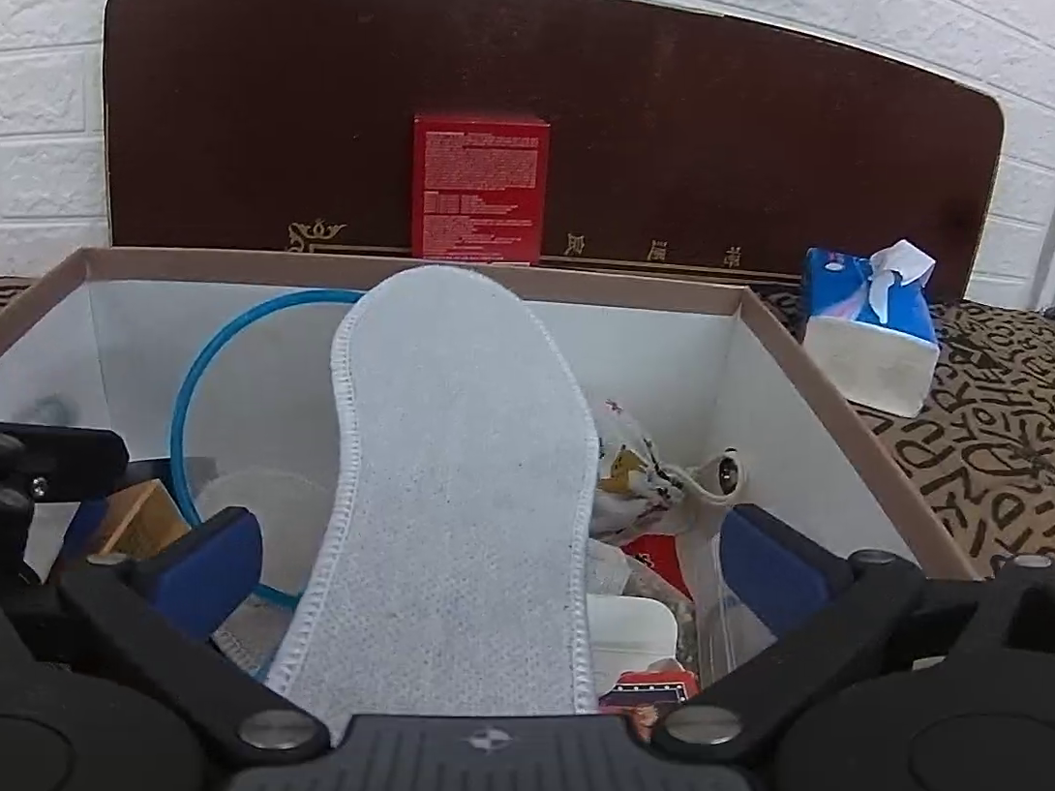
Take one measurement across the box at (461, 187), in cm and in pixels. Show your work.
True size ≈ 9.7 cm
Endpoints: (413, 186), (545, 189)
Size in pixels = √((545 - 413)² + (189 - 186)²) = 132 px
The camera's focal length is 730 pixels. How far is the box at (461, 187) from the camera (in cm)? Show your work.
Distance = focal length × true size / size in pixels = 730 × 9.7 / 132 = 53.6 cm
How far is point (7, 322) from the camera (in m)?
0.223
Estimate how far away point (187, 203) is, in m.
0.535
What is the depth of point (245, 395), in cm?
30.3
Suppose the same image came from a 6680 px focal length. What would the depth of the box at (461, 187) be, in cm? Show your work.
Distance = focal length × true size / size in pixels = 6680 × 9.7 / 132 = 490.9 cm
